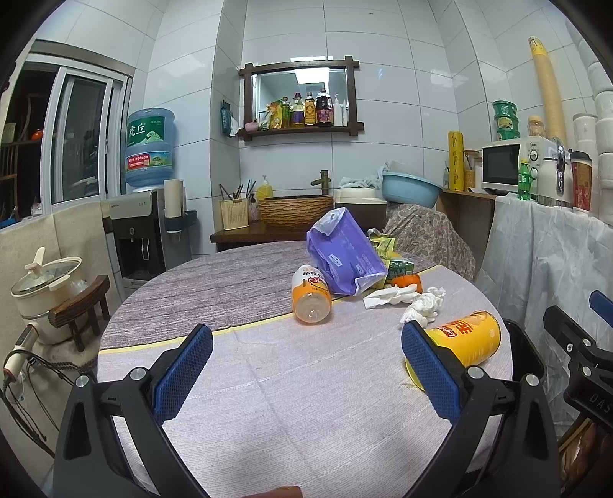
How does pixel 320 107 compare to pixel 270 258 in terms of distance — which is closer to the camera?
pixel 270 258

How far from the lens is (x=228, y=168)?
123.9 cm

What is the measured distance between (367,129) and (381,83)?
36.3 centimetres

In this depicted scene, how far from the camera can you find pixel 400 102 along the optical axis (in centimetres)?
118.3

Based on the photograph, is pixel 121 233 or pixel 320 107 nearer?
pixel 121 233

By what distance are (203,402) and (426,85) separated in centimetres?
183.6

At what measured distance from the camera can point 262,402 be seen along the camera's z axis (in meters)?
0.209

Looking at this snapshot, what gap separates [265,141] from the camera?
1.338 m

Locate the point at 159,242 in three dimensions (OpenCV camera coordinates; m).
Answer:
(-0.652, -0.065, 0.887)

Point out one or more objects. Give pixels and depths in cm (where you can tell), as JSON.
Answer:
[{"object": "round table", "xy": [307, 383], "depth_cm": 23.7}, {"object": "water dispenser", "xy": [148, 230]}, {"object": "chip can", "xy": [469, 339], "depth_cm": 19.6}]

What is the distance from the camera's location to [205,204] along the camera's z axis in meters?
1.082

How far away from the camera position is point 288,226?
1078mm

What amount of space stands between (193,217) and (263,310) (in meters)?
0.828

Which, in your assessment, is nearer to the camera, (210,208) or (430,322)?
(430,322)

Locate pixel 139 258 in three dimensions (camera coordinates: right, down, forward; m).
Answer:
(-0.802, 0.008, 0.915)

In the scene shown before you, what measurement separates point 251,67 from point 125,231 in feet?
4.144

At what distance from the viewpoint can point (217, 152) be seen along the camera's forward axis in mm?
1073

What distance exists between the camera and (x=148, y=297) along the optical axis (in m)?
0.417
